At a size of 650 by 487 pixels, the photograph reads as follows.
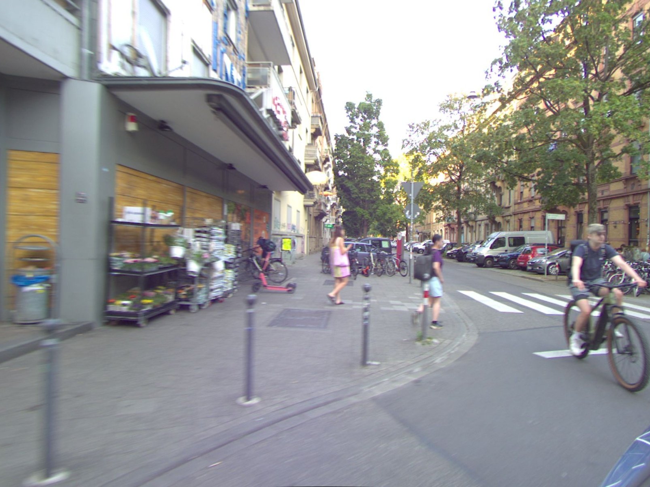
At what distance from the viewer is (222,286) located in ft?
28.0

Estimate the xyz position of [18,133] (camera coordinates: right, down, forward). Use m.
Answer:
(-4.28, -1.48, 5.61)

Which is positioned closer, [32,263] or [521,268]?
[32,263]

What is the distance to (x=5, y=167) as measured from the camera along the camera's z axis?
5.56 meters

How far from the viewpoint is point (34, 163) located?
5.70m

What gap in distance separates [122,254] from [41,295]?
112 centimetres

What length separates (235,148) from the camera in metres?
10.2

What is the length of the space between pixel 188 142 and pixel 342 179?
22.1 metres

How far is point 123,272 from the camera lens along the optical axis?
6267mm

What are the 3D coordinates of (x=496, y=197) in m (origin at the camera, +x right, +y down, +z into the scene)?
(19.70, -5.09, 46.19)

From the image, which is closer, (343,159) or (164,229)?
(164,229)

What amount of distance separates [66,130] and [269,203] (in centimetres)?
1229

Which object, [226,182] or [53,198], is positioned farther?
[226,182]

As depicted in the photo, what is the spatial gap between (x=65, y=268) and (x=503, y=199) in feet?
148

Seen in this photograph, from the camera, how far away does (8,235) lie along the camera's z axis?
221 inches

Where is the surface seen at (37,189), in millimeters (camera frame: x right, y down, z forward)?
(-4073, -738, 5725)

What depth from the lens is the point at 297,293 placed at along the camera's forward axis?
10.2m

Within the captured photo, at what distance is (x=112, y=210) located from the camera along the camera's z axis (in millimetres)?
6080

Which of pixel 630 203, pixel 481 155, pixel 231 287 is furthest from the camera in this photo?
pixel 630 203

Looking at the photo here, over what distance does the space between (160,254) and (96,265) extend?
120 cm

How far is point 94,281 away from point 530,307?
29.0 feet

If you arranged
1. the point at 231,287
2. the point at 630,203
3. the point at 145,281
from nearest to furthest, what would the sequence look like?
the point at 145,281 < the point at 231,287 < the point at 630,203

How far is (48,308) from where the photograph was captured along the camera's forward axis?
575cm
